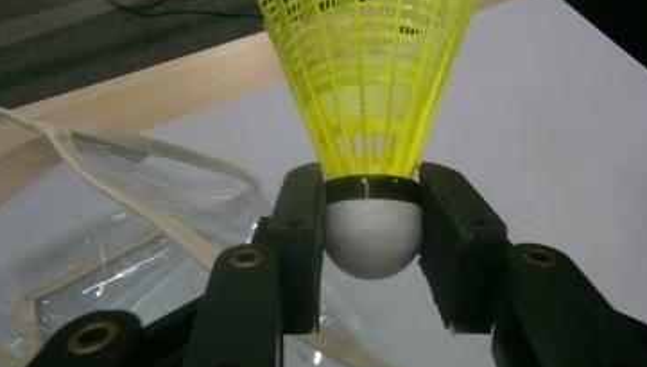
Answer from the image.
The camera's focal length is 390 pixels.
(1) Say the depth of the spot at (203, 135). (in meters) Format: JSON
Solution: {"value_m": 0.402}
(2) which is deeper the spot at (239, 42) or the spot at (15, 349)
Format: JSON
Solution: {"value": "spot at (239, 42)"}
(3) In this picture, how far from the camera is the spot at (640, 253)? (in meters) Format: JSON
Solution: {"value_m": 0.389}
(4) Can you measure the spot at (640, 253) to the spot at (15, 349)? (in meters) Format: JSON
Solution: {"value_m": 0.554}
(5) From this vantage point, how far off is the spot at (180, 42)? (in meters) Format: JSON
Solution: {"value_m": 1.377}
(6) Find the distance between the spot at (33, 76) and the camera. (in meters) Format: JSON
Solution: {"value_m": 1.238}
